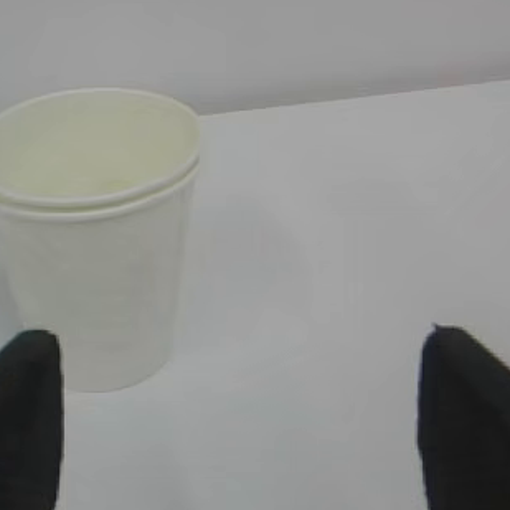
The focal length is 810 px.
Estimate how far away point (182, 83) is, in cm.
47.5
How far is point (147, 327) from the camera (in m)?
0.279
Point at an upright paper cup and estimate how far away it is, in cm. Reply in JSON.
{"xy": [88, 241], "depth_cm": 24.3}
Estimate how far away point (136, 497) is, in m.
0.255
